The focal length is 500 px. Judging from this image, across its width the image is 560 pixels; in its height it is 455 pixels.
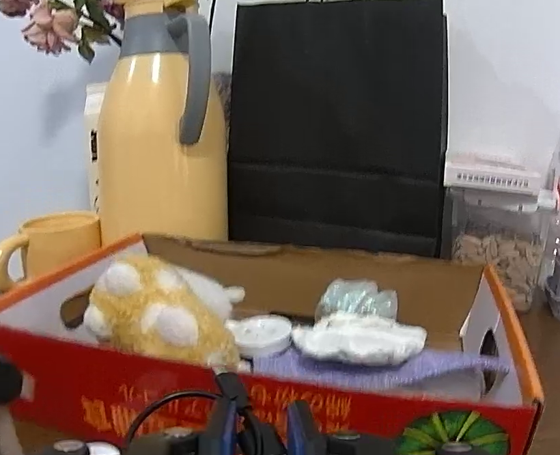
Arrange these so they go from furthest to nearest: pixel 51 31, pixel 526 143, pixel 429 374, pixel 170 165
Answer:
pixel 526 143 → pixel 51 31 → pixel 170 165 → pixel 429 374

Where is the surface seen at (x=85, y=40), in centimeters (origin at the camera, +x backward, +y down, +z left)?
(-59.1, -24.7, 24.6)

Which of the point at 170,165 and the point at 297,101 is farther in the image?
the point at 297,101

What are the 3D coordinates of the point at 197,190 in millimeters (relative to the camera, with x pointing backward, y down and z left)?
(-505, -38, 82)

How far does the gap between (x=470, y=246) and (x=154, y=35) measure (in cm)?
39.1

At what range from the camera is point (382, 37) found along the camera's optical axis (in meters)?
0.520

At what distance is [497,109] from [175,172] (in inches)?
15.78

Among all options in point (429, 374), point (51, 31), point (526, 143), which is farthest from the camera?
point (526, 143)

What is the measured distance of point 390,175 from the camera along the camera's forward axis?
542mm

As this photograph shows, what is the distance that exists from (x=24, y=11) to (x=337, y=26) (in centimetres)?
46.0

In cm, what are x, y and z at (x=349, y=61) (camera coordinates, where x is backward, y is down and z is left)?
(-54.2, -18.6, -7.7)

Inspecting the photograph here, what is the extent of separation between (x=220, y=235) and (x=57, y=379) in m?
0.297

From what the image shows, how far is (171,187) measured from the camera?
1.611ft

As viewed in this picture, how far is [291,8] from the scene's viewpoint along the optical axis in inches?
22.11

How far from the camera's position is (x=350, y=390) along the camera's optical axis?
214 mm

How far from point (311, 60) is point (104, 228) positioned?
297 mm

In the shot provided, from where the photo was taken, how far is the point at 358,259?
43.5cm

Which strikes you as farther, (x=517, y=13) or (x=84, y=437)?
(x=517, y=13)

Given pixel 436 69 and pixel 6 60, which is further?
pixel 6 60

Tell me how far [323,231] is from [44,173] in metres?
0.595

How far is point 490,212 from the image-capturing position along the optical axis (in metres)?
0.488

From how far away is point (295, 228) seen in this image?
0.598 meters

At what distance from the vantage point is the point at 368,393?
0.212 metres
